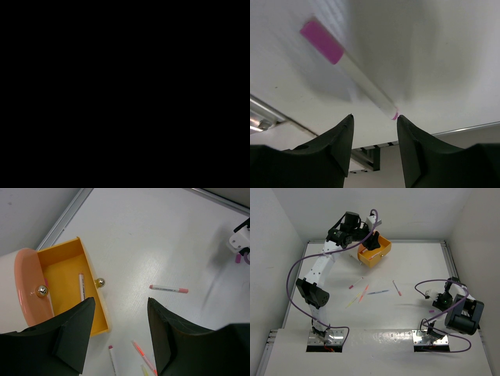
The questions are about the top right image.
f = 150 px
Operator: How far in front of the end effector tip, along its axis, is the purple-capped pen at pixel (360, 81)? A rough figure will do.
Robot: approx. 2 cm
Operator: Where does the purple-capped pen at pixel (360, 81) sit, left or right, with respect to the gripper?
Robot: left
